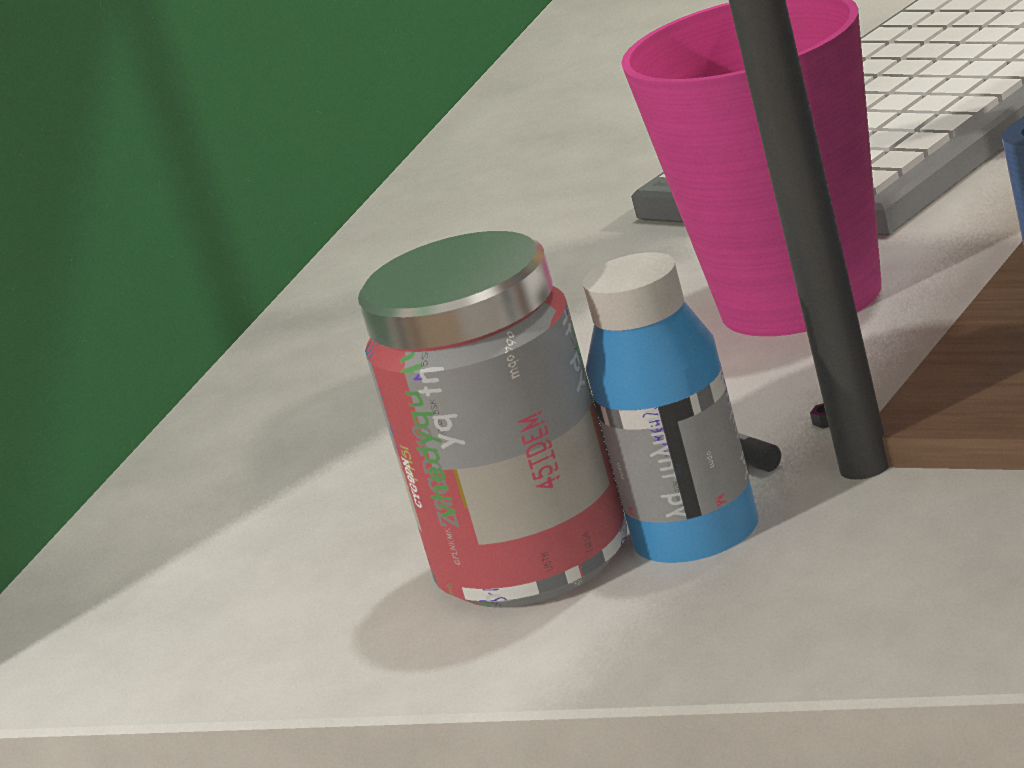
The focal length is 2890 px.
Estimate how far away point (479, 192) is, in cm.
130.9
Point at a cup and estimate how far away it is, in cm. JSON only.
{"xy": [732, 160], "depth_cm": 104.0}
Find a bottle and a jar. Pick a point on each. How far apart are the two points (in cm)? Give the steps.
Bottle: at (665, 413), depth ≈ 91.1 cm
Jar: at (492, 419), depth ≈ 90.1 cm
Difference in the image plane ≈ 5.4 cm
Depth difference = 91.1 − 90.1 = 1.0 cm
Distance = √(difference in the image plane² + depth difference²) = √(5.4² + 1.0²) = 5.5 cm
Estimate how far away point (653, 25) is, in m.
1.473
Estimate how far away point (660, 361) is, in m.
0.907
